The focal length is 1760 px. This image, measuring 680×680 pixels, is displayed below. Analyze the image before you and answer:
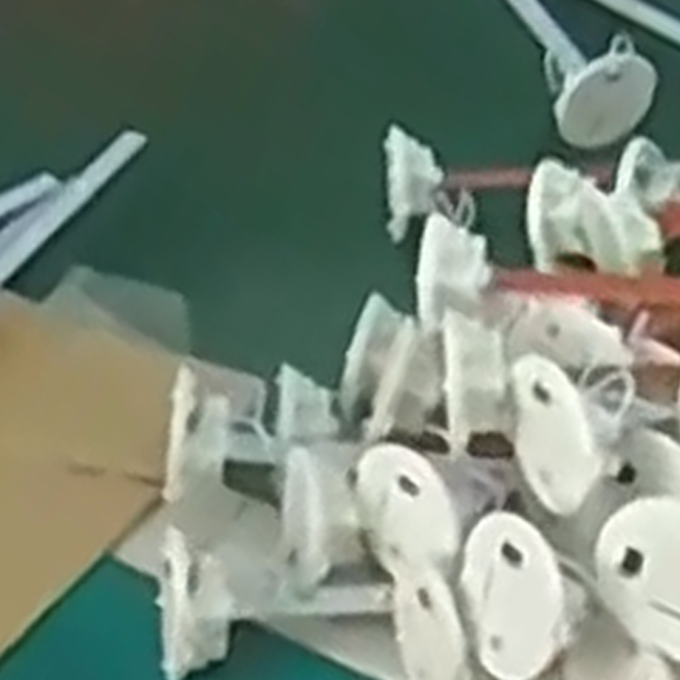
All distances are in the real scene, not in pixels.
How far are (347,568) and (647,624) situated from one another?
0.307 ft

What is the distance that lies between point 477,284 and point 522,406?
0.06 m

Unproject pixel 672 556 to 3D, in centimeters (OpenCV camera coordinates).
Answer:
(7.5, 4.9, 39.8)

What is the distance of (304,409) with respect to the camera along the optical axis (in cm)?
50.5

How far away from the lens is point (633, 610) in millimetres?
408

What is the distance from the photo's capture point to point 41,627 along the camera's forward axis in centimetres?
47.6

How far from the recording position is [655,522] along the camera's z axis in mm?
400

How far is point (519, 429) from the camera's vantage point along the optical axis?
438mm

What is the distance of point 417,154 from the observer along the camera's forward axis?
60.7 cm

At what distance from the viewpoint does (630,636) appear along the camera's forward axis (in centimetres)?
41.8

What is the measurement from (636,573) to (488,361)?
69 millimetres

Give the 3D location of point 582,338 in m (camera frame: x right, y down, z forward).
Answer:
(0.063, 0.000, 0.458)

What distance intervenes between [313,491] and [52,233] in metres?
0.20

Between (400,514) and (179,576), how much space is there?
5.9 centimetres

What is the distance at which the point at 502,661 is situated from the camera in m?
0.42

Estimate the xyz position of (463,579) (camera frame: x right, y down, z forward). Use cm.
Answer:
(3.0, 5.8, 42.7)

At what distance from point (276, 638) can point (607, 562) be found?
0.10 metres

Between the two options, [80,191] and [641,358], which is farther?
[80,191]

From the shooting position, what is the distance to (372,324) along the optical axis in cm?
52.6
